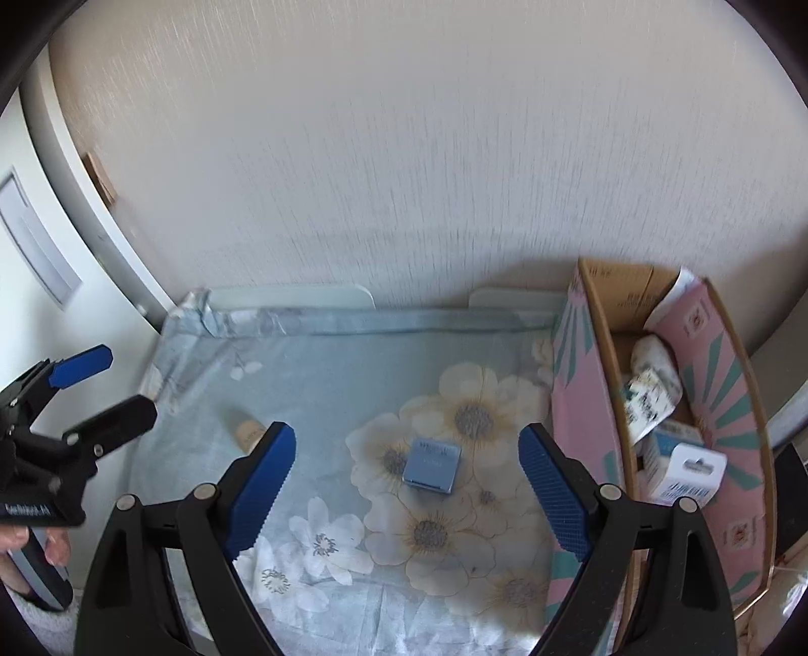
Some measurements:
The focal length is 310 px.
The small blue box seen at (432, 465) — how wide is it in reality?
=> 0.034m
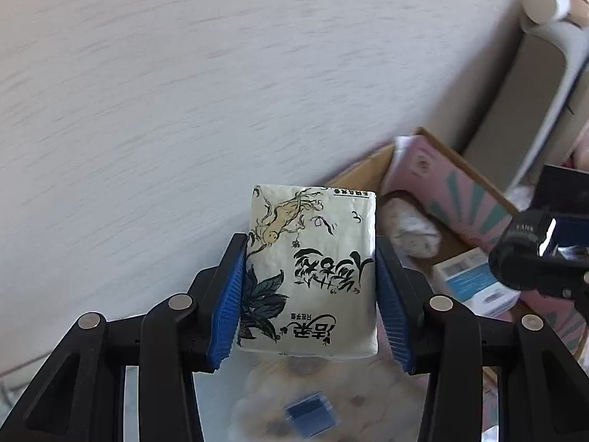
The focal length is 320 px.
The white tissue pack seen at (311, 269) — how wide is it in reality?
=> 0.044m
